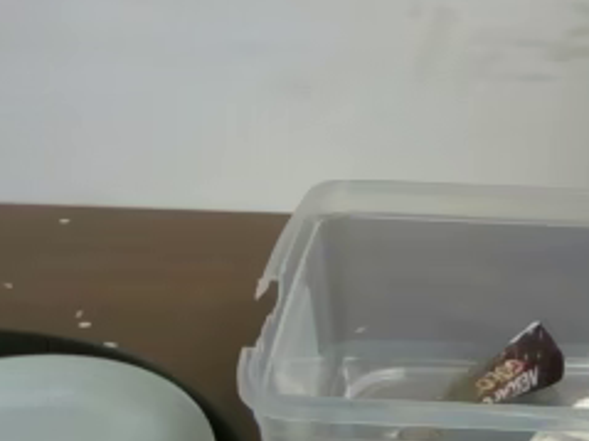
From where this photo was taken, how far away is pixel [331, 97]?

Approximately 60.1 cm.

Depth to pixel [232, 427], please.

Approximately 40.3 cm.

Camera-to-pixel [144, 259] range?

Approximately 58.1 cm.

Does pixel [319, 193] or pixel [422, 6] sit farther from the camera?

Pixel [422, 6].

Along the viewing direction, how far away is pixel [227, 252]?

Approximately 58.9 cm.

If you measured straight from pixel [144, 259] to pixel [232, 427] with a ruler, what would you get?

Approximately 20.5 cm.

